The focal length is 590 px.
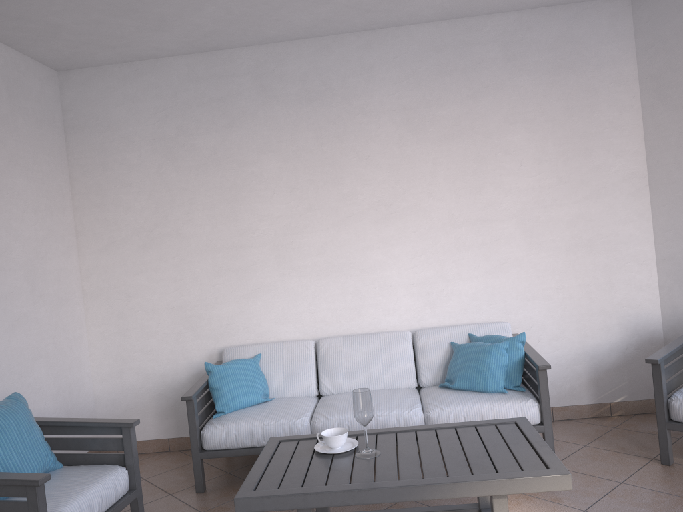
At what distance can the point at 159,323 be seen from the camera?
4.39 meters

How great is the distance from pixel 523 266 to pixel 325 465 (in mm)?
2295

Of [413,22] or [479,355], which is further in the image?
[413,22]

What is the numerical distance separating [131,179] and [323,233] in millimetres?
1489

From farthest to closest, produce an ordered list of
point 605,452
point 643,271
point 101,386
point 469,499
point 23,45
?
1. point 101,386
2. point 643,271
3. point 23,45
4. point 605,452
5. point 469,499

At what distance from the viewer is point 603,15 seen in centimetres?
410

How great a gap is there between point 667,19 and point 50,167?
432cm

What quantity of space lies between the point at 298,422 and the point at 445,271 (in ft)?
4.93

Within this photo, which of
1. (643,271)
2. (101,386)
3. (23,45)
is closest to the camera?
(23,45)

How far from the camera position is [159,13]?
140 inches

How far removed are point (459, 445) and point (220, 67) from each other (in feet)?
10.2

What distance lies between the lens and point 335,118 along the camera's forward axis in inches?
167

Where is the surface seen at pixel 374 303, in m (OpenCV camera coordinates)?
(0.24, 0.34, 4.26)

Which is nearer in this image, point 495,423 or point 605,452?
point 495,423

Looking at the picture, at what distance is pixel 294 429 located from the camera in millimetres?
3501

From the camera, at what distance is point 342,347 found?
407 cm

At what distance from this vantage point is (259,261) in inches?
170

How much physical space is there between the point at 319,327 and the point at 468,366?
3.76 ft

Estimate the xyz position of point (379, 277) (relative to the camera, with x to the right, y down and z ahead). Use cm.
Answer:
(28, 16, 425)

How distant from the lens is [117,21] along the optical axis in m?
3.61

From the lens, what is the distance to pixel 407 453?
8.38 ft

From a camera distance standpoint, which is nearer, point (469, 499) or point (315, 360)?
point (469, 499)

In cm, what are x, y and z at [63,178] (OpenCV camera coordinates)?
(-203, -57, 433)
